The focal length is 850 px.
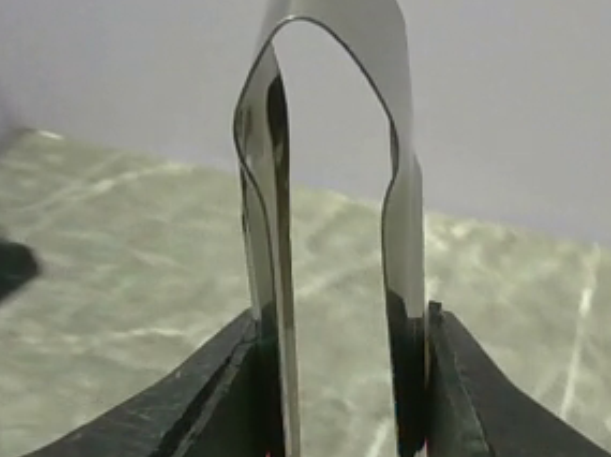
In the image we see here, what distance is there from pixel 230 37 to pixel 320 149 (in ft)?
0.334

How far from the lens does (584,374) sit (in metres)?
0.465

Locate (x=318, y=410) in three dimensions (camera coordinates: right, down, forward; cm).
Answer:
(0.8, 10.6, 49.5)

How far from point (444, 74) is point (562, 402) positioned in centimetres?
21.0

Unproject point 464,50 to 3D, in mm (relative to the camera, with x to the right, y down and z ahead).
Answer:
(96, -107, 502)

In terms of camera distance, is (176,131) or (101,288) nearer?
(101,288)

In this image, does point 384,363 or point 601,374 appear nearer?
point 601,374

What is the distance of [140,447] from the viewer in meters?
0.088

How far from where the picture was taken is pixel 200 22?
0.607m

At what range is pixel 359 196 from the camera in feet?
2.052

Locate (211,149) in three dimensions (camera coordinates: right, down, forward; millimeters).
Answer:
(-75, -64, 693)

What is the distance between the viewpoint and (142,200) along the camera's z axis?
2.255 feet

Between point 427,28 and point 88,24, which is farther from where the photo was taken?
point 88,24

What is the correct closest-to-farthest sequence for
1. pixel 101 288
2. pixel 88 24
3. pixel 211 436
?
pixel 211 436, pixel 101 288, pixel 88 24

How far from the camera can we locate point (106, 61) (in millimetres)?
693

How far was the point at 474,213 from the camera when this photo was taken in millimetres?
580

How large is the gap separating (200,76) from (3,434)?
286 millimetres

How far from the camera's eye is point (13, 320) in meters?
0.618

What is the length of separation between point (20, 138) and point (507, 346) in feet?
1.691

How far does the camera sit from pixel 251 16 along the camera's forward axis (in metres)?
0.577

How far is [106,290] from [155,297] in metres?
0.042

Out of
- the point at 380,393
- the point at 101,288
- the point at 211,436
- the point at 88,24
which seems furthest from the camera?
the point at 88,24
